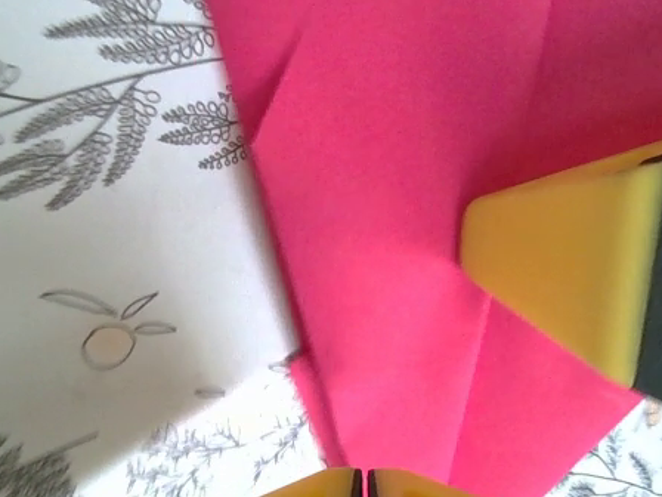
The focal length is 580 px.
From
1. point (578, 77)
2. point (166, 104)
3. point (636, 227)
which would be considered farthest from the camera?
point (578, 77)

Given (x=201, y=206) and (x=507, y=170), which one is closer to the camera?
(x=201, y=206)

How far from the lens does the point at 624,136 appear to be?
0.404 ft

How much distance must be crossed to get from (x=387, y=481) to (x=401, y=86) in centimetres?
7.3

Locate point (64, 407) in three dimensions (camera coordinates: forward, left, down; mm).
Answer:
(98, 46, 27)

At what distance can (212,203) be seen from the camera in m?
0.107

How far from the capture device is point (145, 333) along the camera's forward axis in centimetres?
10.4

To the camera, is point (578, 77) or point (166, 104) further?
point (578, 77)

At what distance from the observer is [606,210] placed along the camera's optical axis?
84 mm

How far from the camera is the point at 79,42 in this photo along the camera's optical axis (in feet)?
0.305

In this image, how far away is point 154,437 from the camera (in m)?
0.107

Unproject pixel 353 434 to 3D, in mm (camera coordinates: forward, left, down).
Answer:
(125, -5, 41)

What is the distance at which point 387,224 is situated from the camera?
0.118 meters

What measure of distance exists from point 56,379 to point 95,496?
24 mm

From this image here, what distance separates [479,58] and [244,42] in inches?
1.91

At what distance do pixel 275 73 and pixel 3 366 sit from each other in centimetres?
6.7

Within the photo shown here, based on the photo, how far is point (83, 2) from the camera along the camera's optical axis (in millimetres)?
92

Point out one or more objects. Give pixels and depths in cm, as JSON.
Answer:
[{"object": "creased paper", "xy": [438, 150], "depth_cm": 12.0}]
